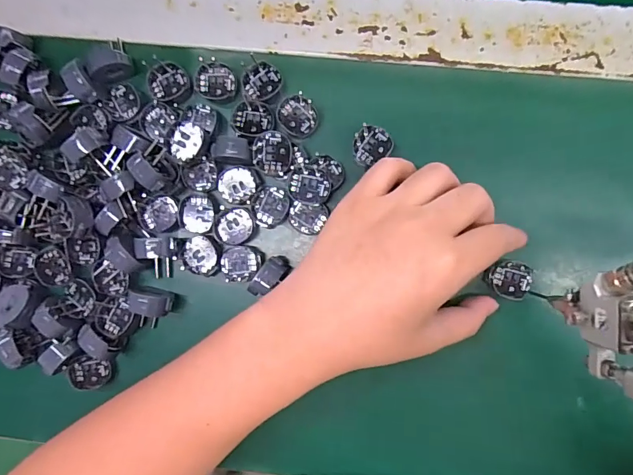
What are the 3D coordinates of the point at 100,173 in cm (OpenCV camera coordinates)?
(-15.0, -4.5, 30.5)

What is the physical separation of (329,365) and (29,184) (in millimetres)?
238

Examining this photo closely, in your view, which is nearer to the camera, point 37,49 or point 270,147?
point 270,147

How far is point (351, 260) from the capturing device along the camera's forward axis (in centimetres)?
23.3

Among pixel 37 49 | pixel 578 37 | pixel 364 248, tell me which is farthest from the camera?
pixel 37 49

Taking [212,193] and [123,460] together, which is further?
[212,193]

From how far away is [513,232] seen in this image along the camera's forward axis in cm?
24.7

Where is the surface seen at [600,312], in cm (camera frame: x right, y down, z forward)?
(13.1, 3.4, 19.2)

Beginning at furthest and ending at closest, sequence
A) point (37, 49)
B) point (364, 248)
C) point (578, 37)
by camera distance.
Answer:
point (37, 49) → point (578, 37) → point (364, 248)

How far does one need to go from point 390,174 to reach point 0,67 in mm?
271

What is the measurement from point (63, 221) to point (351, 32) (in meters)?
0.236

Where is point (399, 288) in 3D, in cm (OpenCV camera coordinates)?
(4.3, 2.6, 21.7)

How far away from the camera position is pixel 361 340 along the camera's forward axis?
0.736 feet

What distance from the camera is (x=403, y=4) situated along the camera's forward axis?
293 mm

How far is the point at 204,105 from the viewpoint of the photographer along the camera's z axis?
0.299m

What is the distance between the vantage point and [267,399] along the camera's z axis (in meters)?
0.228

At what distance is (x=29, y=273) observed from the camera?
0.310m

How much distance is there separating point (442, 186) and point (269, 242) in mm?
127

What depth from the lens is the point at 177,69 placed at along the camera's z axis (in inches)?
11.82

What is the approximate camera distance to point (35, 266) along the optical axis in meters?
0.309

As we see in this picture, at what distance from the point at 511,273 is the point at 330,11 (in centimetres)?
21.8

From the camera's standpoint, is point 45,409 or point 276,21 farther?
point 45,409

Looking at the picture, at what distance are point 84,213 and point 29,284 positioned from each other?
0.074m
